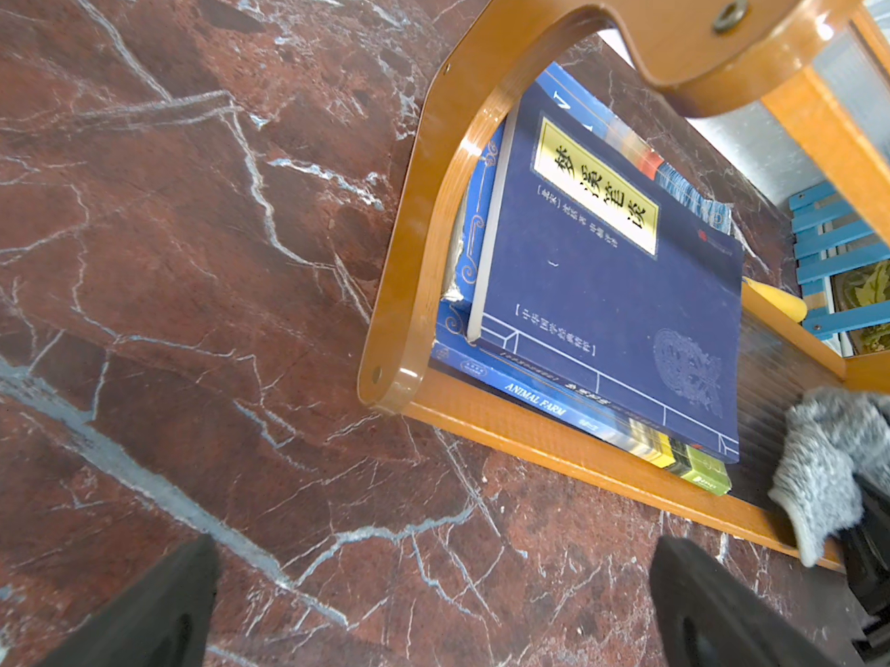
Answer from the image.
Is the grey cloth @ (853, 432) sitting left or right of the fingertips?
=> right
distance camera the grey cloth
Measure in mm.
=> 330
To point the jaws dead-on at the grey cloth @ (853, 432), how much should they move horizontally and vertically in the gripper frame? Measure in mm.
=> 305 to the right, 138 down
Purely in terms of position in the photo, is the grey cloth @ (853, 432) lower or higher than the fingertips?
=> higher
